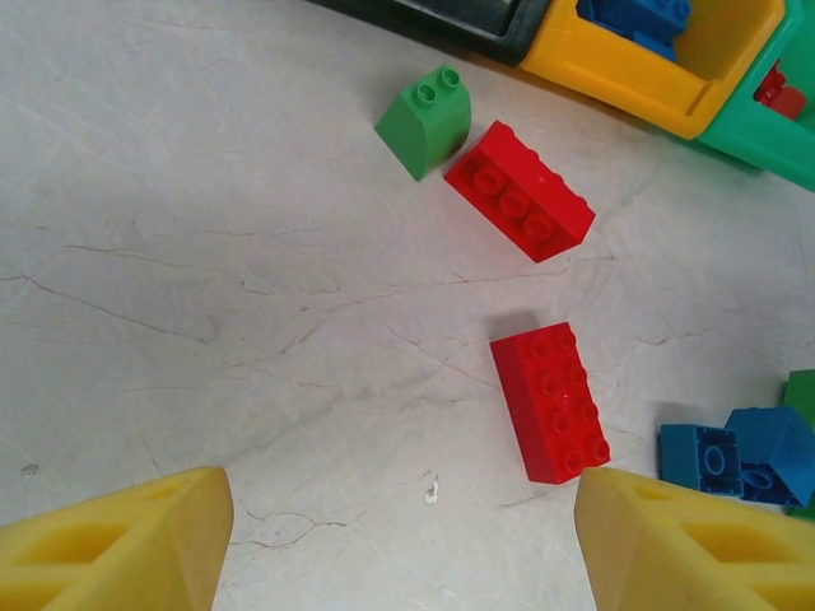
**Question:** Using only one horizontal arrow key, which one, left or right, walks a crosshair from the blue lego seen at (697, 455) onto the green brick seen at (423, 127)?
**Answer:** left

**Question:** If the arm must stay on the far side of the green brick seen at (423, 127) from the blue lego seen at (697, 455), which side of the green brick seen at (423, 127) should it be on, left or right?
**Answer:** left

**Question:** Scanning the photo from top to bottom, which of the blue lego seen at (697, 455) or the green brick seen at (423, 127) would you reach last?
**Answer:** the blue lego

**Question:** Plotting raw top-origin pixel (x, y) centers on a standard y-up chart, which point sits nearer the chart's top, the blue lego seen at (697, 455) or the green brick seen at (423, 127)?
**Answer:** the blue lego

